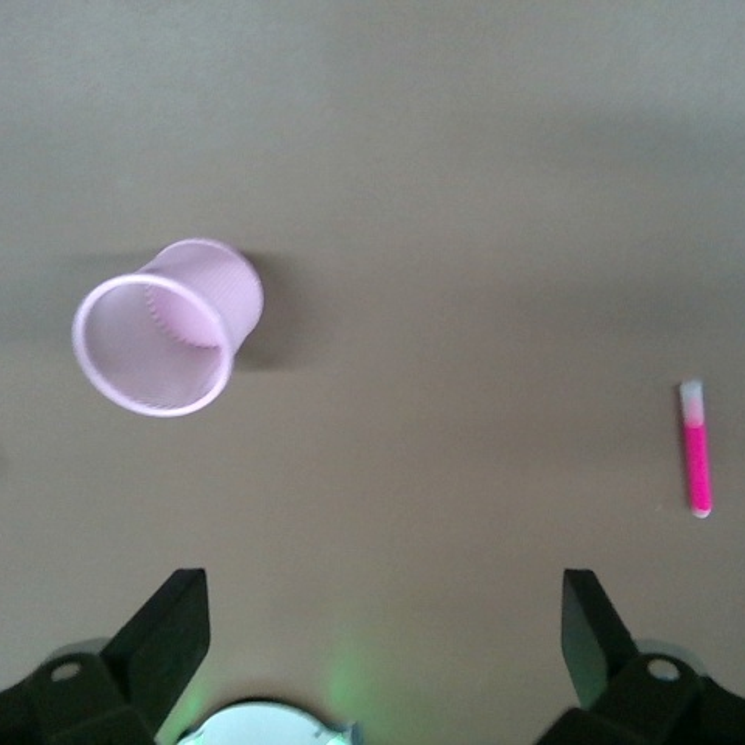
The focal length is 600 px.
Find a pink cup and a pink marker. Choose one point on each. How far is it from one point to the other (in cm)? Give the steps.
Pink cup: at (162, 329), depth ≈ 43.7 cm
Pink marker: at (693, 407), depth ≈ 47.6 cm
Offset in the image plane ≈ 40.9 cm
Depth offset = 47.6 - 43.7 = 3.9 cm
Total distance = √(offset in the image plane² + depth offset²) = √(40.9² + 3.9²) = 41.1 cm
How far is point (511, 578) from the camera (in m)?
0.565
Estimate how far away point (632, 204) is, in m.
0.413
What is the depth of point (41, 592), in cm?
56.4
